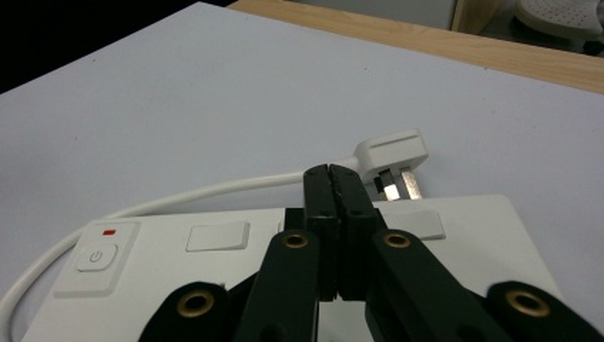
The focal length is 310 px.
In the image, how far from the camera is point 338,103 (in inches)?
9.75

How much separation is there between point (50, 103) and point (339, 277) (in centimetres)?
36.8

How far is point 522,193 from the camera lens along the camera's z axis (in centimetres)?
16.9

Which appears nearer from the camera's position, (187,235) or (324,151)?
(187,235)

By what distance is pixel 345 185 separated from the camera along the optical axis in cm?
9.2

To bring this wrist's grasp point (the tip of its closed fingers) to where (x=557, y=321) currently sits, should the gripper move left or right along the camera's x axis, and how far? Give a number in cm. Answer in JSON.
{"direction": "right", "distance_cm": 3.4}

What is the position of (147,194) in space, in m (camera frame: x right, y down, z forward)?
(-0.104, 0.016, 0.207)

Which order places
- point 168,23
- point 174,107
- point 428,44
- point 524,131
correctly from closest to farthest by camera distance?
1. point 524,131
2. point 174,107
3. point 428,44
4. point 168,23

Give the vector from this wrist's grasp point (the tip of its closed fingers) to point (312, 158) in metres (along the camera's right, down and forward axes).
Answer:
(-0.001, -0.014, 0.097)

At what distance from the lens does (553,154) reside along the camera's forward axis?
0.184 metres

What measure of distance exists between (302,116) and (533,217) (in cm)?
16.0

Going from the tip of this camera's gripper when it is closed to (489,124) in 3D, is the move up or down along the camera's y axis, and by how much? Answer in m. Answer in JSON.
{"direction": "up", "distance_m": 0.038}

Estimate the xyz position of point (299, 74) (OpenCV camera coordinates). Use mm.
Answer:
(-2, -88, 285)

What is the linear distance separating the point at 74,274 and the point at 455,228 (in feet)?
0.572

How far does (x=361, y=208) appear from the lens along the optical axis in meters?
0.080

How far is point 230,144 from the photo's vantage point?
23.1 centimetres

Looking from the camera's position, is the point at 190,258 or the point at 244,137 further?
the point at 244,137

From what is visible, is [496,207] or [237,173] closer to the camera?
[496,207]

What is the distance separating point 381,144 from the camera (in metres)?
0.161

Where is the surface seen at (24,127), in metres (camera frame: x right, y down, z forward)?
(-0.261, -0.041, 0.290)

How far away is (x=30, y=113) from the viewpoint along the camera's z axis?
0.306 m

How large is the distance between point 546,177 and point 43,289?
0.944 feet

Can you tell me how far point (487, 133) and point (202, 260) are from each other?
0.190 meters

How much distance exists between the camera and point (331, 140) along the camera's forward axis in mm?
219

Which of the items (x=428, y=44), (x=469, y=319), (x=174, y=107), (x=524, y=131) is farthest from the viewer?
(x=428, y=44)

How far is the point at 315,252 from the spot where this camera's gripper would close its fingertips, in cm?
4.8

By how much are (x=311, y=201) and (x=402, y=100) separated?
0.181 m
